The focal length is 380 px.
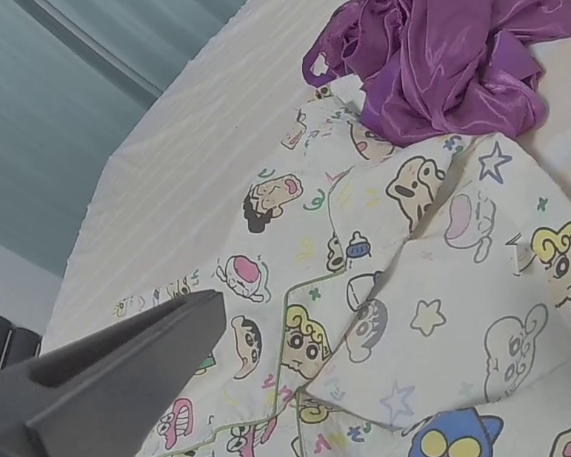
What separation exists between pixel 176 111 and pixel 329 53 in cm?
71.8

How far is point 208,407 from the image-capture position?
33.5cm

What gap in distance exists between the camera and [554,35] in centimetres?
19.2

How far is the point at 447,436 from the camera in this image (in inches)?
5.81

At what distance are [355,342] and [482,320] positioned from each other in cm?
8.6

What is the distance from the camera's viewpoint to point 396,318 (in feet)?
0.747

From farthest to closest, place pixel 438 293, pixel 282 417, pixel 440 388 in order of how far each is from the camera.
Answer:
pixel 282 417, pixel 438 293, pixel 440 388

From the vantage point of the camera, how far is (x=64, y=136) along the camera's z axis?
180.1 cm

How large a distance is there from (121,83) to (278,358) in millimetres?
1682

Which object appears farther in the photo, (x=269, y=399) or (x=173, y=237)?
(x=173, y=237)

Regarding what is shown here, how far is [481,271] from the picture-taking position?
19.1cm

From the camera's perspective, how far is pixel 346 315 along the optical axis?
25.1 centimetres

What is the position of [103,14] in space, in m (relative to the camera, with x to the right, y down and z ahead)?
(-0.798, -0.804, 1.389)

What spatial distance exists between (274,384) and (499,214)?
19.0 cm

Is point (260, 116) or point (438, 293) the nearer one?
point (438, 293)

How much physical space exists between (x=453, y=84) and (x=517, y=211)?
0.086m

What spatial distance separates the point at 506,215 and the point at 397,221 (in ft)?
0.223

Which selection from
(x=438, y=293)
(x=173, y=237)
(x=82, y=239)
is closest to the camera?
(x=438, y=293)

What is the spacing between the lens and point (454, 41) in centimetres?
20.7

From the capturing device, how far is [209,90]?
832 mm

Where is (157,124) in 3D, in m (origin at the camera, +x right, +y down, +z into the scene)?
(-0.388, -0.288, 1.119)

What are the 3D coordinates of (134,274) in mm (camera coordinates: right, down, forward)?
(-244, 81, 644)

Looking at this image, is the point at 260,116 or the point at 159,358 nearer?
the point at 159,358
